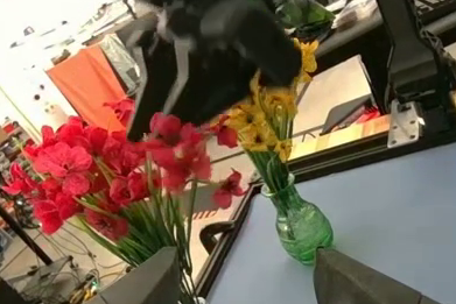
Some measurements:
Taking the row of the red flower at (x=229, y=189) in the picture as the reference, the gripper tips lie below it.
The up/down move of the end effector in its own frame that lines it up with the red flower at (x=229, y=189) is 1.2 in down.
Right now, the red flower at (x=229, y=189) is 6.3 in from the gripper tips.
